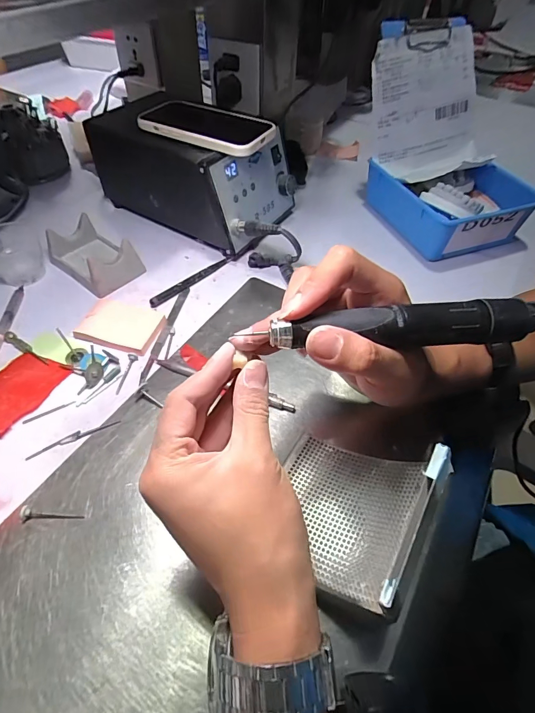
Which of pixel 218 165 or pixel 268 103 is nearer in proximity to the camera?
pixel 218 165

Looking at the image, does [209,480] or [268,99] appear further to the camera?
[268,99]

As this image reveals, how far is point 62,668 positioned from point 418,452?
0.281 metres

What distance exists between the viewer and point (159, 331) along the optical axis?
388 millimetres

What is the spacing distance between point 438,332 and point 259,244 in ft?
1.072

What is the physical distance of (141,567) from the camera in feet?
0.843

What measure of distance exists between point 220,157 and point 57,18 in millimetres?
176

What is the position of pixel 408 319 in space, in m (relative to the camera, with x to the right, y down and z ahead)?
(0.077, -0.020, 0.209)

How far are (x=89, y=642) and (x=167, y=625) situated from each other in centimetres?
4.6

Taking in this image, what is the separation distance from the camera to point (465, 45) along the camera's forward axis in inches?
19.56

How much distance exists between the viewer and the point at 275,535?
17.5 centimetres

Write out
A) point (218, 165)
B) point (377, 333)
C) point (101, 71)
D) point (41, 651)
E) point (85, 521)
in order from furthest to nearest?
point (101, 71)
point (218, 165)
point (85, 521)
point (41, 651)
point (377, 333)

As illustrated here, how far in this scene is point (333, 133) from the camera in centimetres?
72.9

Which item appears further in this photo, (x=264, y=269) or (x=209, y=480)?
(x=264, y=269)

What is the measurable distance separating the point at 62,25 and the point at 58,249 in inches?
9.36

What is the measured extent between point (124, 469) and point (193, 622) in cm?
11.8

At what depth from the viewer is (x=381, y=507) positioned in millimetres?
251

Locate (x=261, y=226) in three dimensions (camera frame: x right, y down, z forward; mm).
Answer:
(-6, -144, 423)

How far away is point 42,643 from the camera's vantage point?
0.230m

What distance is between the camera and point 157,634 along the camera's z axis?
0.234 meters

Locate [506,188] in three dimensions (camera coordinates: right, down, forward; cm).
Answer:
(32.8, -23.1, 52.4)

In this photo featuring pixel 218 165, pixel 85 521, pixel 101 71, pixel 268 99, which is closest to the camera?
pixel 85 521

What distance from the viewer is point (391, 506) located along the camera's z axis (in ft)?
0.815
